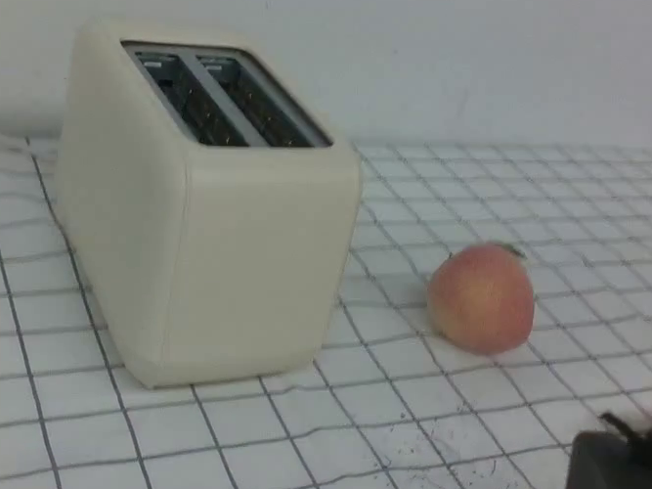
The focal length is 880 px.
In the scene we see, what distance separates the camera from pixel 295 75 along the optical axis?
35.14 inches

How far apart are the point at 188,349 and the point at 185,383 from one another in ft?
0.115

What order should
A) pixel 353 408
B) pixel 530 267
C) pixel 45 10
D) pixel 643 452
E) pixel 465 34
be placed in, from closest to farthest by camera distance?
pixel 643 452
pixel 353 408
pixel 45 10
pixel 530 267
pixel 465 34

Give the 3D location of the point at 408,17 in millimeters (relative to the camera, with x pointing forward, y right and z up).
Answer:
(909, 83, 231)

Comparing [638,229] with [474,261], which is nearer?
[474,261]

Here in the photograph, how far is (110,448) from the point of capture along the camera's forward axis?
19.94 inches

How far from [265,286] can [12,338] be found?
0.590 ft

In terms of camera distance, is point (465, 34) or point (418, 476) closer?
point (418, 476)

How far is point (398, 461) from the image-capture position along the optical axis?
0.562m

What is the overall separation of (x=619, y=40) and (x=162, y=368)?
29.55 inches

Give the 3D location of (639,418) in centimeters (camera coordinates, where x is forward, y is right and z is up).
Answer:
(67.5, 23.6, -13.1)

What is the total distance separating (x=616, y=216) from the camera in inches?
39.44

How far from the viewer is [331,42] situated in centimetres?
88.8

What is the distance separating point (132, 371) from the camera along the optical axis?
0.529m

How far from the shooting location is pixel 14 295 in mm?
603

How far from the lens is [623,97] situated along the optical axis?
1.103 meters

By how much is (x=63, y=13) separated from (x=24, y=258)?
24.2 cm

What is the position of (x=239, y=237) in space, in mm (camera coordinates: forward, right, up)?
(487, -48, 4)

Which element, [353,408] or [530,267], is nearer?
[353,408]

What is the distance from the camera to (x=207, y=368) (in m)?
0.532

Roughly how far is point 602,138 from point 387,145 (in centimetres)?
31.0

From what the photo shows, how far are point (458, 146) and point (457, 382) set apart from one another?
1.460ft

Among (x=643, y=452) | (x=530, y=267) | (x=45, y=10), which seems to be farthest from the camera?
(x=530, y=267)
